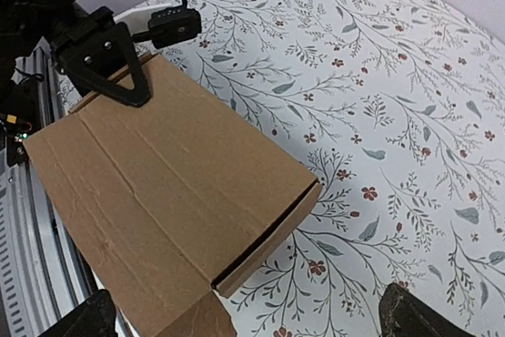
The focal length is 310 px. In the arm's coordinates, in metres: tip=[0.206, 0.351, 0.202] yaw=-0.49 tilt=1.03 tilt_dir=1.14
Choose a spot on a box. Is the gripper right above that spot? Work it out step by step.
Box: pixel (160, 196)
Spot straight below the gripper: (270, 323)
Gap right in the image ≈ -0.061 m
Gap up in the image ≈ 0.074 m
Image right, in the arm's axes = (cos(yaw), sin(yaw)) = (cos(-0.49), sin(-0.49)) = (0.882, -0.471)
Image up, in the arm's axes = (-sin(yaw), cos(yaw)) = (0.471, 0.882)
Move = gap right * image right + gap up * image up = -0.061 * (0.882, -0.471) + 0.074 * (0.471, 0.882) = (-0.019, 0.094) m
New position = tip + move = (0.206, 0.351) + (-0.019, 0.094) = (0.187, 0.445) m
Length of the move = sqrt((-0.019)^2 + 0.094^2) = 0.096 m
Lined up (within 0.02 m)? 0.096 >= 0.02, so no
